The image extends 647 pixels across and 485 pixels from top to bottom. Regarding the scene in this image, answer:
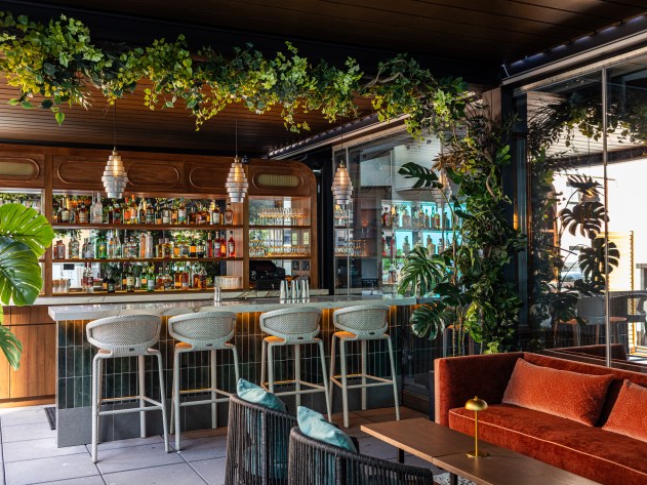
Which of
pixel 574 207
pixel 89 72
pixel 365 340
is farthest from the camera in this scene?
pixel 365 340

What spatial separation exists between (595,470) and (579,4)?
289 cm

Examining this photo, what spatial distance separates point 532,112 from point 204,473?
3.93 metres

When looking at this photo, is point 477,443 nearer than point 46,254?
Yes

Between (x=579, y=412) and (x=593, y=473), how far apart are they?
0.70 m

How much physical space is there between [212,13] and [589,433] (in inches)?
140

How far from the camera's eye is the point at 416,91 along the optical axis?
5.48m

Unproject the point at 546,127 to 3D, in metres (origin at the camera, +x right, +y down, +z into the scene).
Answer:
(1.85, -0.95, 5.55)

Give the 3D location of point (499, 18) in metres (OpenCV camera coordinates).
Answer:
(1.22, -1.55, 4.63)

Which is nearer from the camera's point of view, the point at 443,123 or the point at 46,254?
the point at 443,123

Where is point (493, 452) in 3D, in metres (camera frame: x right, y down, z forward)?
(0.90, 1.11, 3.52)

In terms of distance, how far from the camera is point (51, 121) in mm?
7774

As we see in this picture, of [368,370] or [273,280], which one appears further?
[273,280]

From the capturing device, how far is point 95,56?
13.4 feet

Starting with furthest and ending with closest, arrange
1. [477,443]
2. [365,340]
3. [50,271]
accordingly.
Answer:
[50,271] > [365,340] > [477,443]

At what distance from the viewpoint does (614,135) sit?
15.9 ft

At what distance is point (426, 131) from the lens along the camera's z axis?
23.0ft

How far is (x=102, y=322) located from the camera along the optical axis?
5.09 metres

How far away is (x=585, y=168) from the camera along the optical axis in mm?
5115

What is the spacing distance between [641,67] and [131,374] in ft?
15.4

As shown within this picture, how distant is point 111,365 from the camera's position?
5.73 metres

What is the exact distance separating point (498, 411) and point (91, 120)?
5.66 m

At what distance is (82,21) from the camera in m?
4.28
